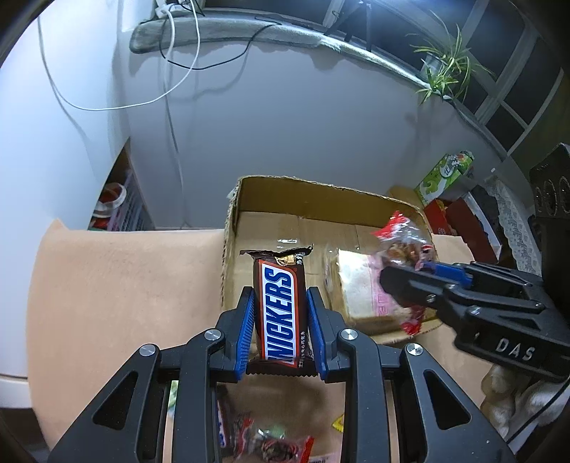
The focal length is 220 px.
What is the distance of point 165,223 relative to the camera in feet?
2.83

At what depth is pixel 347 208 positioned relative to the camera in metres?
0.27

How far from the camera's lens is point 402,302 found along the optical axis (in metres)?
0.12

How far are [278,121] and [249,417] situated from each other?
61.5 cm

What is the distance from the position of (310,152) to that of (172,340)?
0.62m

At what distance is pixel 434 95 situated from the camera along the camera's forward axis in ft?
1.42

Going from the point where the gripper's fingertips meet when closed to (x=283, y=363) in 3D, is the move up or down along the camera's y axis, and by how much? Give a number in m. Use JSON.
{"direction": "down", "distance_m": 0.028}

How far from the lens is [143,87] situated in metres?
0.36

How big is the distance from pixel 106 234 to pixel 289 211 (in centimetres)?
23.7

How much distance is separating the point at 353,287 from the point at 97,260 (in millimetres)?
293

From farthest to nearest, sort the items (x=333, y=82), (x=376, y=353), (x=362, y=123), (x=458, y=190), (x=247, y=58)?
(x=458, y=190)
(x=362, y=123)
(x=333, y=82)
(x=247, y=58)
(x=376, y=353)

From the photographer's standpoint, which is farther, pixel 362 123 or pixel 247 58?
pixel 362 123

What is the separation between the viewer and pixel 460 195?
699mm

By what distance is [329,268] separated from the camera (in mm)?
240

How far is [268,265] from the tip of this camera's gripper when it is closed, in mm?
30

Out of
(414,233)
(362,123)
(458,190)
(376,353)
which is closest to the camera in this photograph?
(376,353)

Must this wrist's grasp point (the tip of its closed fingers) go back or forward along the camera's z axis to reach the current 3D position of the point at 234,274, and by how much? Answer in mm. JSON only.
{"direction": "forward", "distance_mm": 93}

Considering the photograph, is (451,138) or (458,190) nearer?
(451,138)

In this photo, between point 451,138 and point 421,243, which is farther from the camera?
point 451,138

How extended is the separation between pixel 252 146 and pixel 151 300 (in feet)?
1.72

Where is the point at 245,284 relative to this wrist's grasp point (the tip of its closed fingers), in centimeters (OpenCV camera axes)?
(-3.7, 1.5, 9.0)

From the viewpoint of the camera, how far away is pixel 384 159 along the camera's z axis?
0.68 m

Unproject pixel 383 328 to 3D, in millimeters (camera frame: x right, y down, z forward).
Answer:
(117, 104, 213)

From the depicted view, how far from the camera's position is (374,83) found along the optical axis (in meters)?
0.43

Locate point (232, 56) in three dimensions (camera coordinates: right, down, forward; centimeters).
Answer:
(-10.8, -39.8, 35.4)

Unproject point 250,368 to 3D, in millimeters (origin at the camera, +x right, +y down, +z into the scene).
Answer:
(-15, 67, 96)

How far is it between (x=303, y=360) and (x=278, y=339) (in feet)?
0.06
